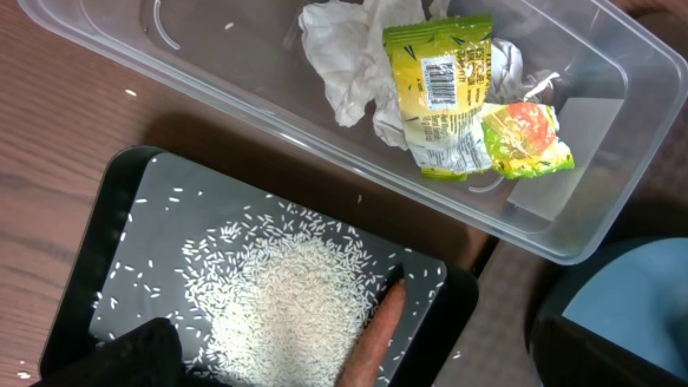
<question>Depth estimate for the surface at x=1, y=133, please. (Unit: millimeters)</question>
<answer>256 mm</answer>
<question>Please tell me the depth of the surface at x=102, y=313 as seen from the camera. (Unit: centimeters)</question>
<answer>28.8 cm</answer>
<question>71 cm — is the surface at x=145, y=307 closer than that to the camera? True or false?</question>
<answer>True</answer>
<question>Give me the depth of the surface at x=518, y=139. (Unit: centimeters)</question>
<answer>25.4 cm</answer>
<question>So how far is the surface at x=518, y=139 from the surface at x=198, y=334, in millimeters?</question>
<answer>279 mm</answer>
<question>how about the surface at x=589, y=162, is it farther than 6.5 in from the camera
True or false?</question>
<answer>True</answer>
